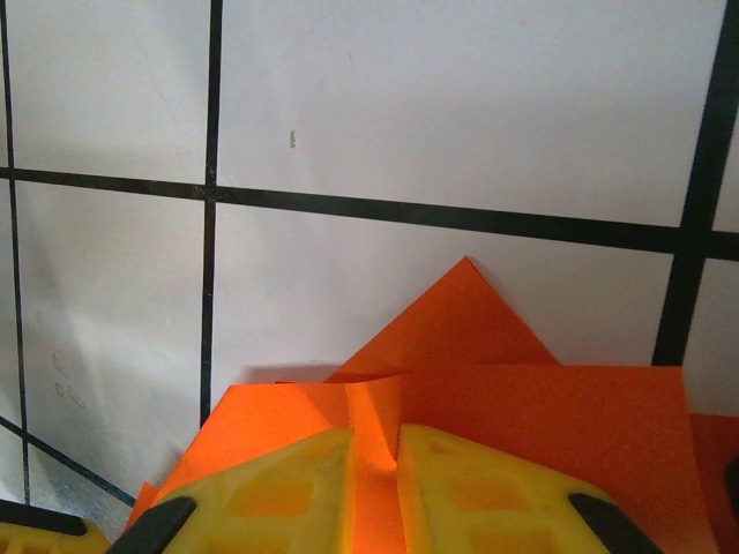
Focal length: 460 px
1. Is it more than 4.5 centimetres from the camera to the plane at (462,346)? True or false?
True.
2. Is it more than 4 centimetres from the camera to pixel (570,154)? True or false?
True.
3. Is it more than 20 centimetres from the camera to pixel (87,360)? True or false?
False.
4. Is it more than 5 centimetres from the camera to pixel (670,392)? True or false?
True.
5. Is it more than 4 centimetres from the camera to pixel (270,500)? True or false?
True.
